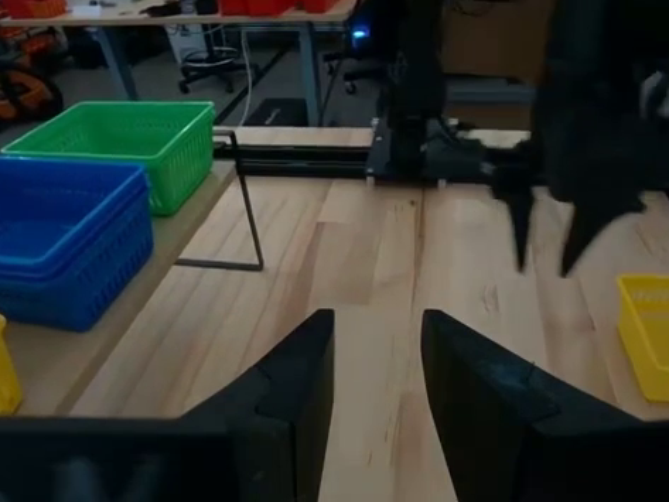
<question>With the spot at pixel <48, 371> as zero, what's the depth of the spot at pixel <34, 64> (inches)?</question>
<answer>129.5 inches</answer>
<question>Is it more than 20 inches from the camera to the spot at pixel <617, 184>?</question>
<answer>No</answer>
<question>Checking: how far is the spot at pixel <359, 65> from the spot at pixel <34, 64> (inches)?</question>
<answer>99.3 inches</answer>
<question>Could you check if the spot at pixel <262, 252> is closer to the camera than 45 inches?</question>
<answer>Yes</answer>
